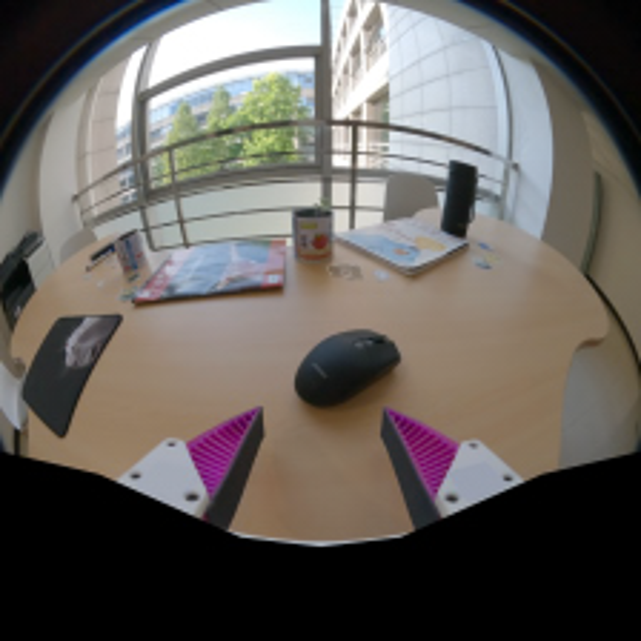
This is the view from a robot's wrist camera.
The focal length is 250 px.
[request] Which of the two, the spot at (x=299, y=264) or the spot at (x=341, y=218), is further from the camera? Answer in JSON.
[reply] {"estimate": "spot at (x=341, y=218)"}
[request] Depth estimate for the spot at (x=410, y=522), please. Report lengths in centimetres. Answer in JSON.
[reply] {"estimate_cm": 13.1}
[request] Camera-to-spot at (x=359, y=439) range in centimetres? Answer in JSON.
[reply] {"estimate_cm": 19.4}
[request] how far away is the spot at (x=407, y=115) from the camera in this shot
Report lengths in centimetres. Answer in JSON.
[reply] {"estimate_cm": 151.4}
